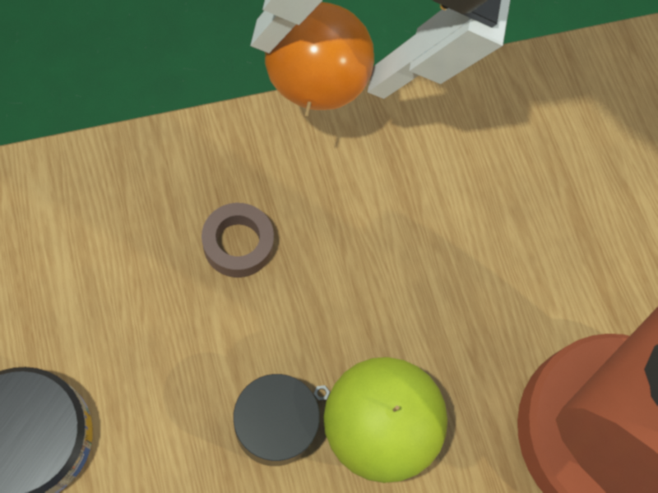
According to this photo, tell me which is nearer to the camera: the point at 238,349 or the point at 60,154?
the point at 238,349

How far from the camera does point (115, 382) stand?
0.561m

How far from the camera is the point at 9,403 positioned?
1.694 feet

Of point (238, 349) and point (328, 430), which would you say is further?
point (238, 349)

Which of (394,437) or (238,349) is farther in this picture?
(238,349)

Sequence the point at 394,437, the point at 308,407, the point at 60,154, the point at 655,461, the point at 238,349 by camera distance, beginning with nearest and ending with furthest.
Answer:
1. the point at 655,461
2. the point at 394,437
3. the point at 308,407
4. the point at 238,349
5. the point at 60,154

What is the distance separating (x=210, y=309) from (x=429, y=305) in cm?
16.1

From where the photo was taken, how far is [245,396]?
0.526m

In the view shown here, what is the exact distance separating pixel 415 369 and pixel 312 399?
71 mm

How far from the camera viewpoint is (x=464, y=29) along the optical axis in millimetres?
439

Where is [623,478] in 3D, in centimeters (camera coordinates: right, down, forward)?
(16.9, 13.3, 46.3)

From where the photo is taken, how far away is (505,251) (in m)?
0.620

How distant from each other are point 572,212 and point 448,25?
0.784ft

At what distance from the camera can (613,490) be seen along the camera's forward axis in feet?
1.592

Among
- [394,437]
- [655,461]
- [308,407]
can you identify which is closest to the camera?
[655,461]

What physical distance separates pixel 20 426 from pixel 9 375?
0.034 meters

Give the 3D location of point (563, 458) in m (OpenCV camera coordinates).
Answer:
(0.154, 0.140, 0.534)

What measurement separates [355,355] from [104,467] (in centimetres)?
18.7

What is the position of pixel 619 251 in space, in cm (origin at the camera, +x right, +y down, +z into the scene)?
(22.6, 0.4, 62.8)

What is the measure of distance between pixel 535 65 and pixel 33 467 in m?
0.494

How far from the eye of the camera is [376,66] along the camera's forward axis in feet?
1.779

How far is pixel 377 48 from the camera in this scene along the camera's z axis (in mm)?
1385

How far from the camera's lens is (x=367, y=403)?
49.9cm
